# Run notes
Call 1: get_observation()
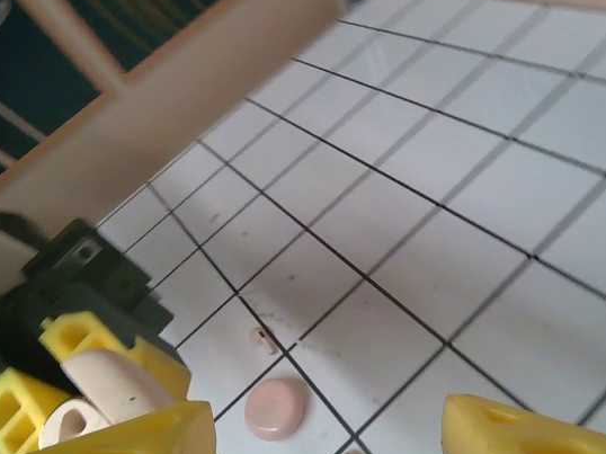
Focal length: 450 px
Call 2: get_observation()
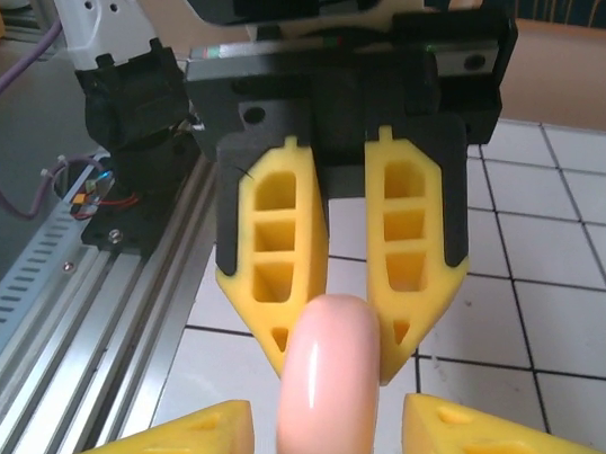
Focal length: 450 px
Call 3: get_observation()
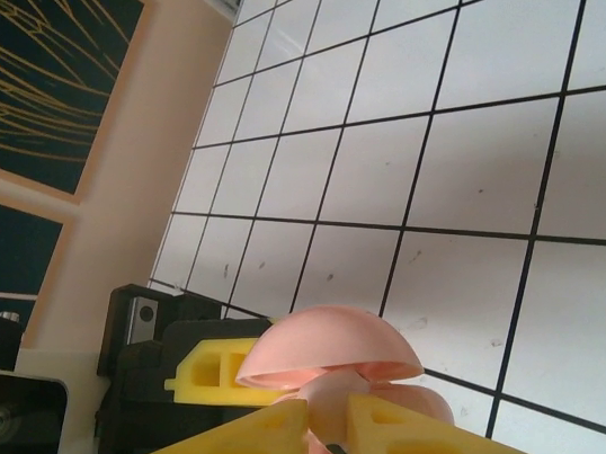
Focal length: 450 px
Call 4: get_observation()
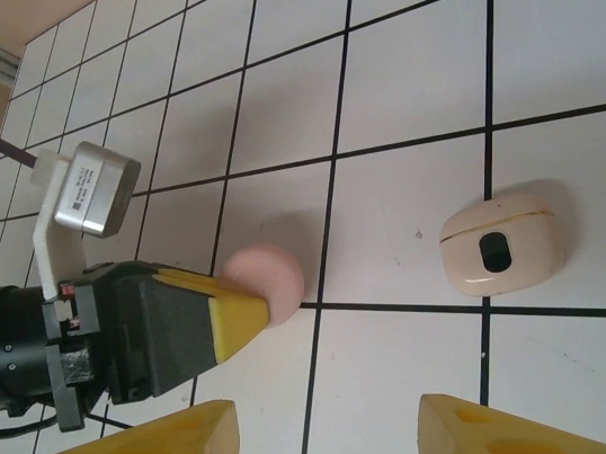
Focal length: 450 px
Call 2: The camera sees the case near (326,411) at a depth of 8 centimetres.
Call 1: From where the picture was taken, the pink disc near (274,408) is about 36 centimetres away.
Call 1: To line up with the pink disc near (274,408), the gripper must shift left.
